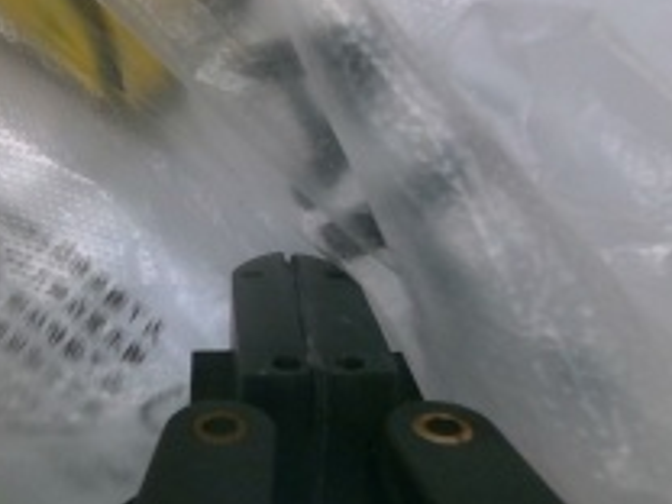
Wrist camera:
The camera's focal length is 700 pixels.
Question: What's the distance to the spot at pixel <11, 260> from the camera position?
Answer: ~4.2 in

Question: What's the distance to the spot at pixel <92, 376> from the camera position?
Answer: ~4.2 in

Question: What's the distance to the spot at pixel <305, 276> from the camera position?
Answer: ~3.9 in

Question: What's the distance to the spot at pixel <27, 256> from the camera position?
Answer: ~4.3 in

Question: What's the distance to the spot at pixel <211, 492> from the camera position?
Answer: ~2.4 in

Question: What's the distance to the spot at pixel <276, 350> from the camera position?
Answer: ~3.1 in

